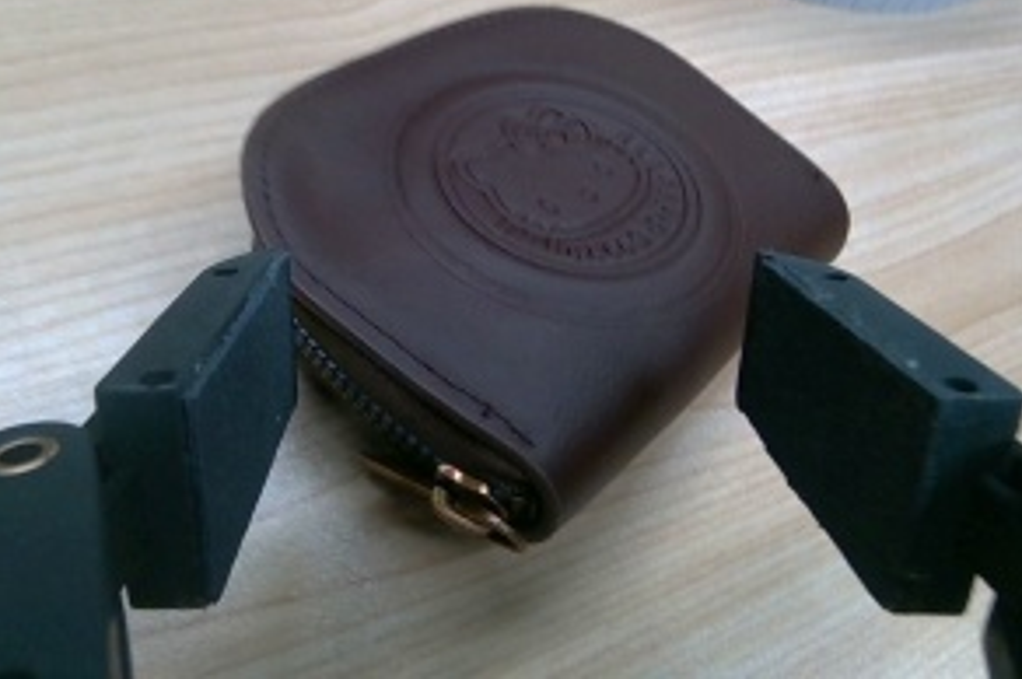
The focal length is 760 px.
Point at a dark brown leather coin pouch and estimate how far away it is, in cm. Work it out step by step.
Location: (523, 194)
Edge pixels: (348, 68), (685, 405)
Span in pixels = sqrt((685 - 348)^2 + (405 - 68)^2) = 477 px
Physical span: about 8.6 cm
Depth = focal length * physical span / span in pixels = 760 * 8.6 / 477 = 13.7 cm
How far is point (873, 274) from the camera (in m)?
0.178
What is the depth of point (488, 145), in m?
0.140
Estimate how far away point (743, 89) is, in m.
0.213
